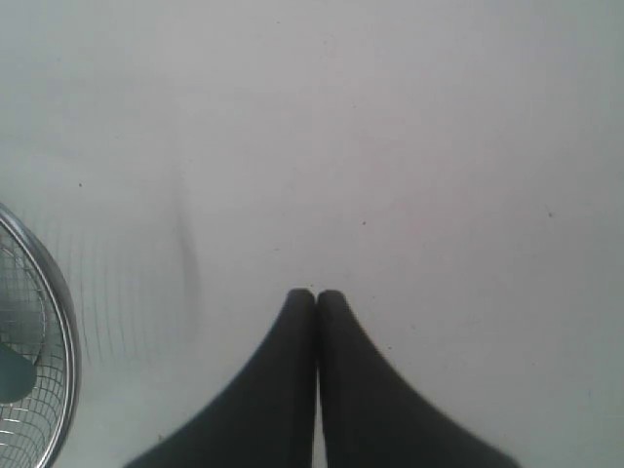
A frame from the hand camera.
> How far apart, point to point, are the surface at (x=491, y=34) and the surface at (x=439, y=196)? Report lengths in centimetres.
9.3 centimetres
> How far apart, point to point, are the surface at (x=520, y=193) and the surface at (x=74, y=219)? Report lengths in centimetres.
25.4 centimetres
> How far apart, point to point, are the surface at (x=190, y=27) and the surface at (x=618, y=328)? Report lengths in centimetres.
29.4 centimetres
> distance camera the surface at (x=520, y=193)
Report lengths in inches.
10.7 inches
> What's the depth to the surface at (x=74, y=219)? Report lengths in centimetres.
27.8 centimetres
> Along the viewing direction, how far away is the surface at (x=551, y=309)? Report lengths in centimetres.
27.6 centimetres
